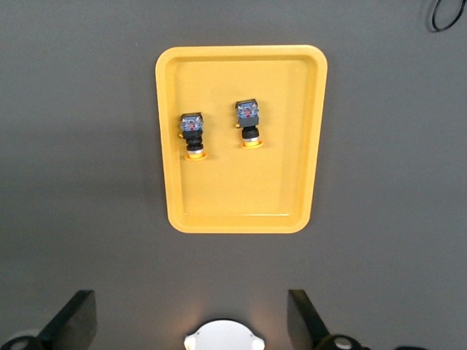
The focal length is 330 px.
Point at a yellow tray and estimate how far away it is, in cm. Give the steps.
Pixel: (238, 202)
Edges: (241, 46), (241, 232)
Size in pixels = 232 - 46 = 186 px
Real size ≈ 33.4 cm
Depth = focal length × real size / size in pixels = 330 × 33.4 / 186 = 59.3 cm
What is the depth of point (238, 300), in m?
0.74
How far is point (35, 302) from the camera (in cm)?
77.1
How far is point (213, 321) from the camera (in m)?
0.76
